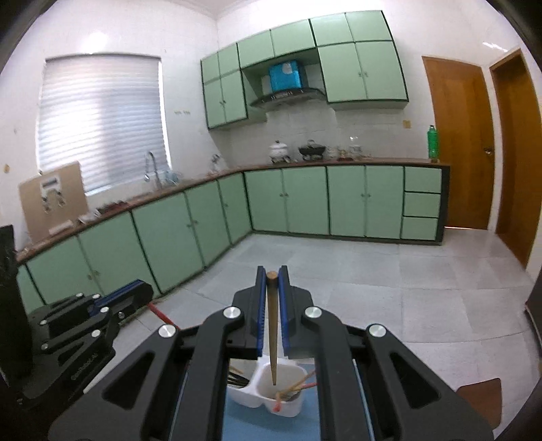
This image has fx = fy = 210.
Distance from camera: which is greater, pixel (233, 144) or the white two-compartment plastic holder at pixel (267, 399)? Tell me briefly.
Answer: That's pixel (233, 144).
Please compute the straight-line distance between the white two-compartment plastic holder at pixel (267, 399) and pixel (169, 64). Tell me briefly.
Answer: Estimated: 9.3 ft.
What's the depth of pixel (388, 319) in this frame? Tell me briefly.
Answer: Around 3.2 ft.
